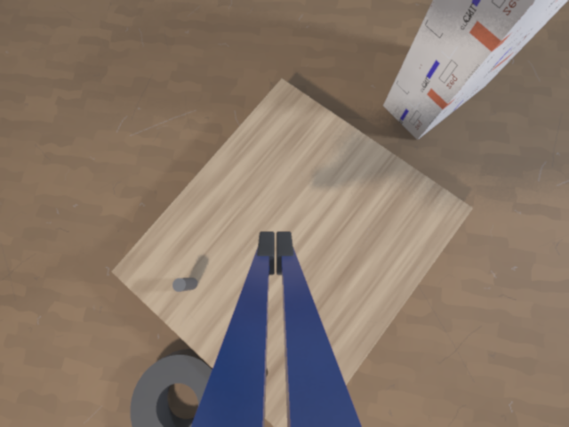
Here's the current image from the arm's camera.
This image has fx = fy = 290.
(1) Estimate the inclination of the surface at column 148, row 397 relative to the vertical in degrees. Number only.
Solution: 90
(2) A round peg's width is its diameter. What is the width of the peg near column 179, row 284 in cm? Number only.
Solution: 0.9
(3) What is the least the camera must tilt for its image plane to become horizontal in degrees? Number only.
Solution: 12
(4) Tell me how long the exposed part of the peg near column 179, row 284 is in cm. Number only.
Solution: 2.4
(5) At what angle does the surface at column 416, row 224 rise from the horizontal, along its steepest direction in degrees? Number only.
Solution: 0
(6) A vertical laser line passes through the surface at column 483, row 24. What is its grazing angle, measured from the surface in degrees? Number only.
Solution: 0
